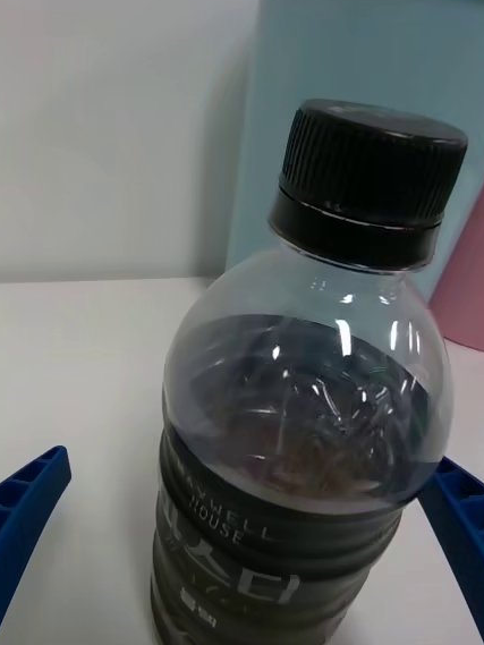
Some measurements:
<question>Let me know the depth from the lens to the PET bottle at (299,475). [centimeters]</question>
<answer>8.4 cm</answer>
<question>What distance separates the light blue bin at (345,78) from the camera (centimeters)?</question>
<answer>20.4 cm</answer>
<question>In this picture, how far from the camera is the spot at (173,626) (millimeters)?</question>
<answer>136 mm</answer>
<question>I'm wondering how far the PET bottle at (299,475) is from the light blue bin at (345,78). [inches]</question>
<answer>7.4 in</answer>
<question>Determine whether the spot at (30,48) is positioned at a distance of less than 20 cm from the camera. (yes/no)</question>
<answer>no</answer>
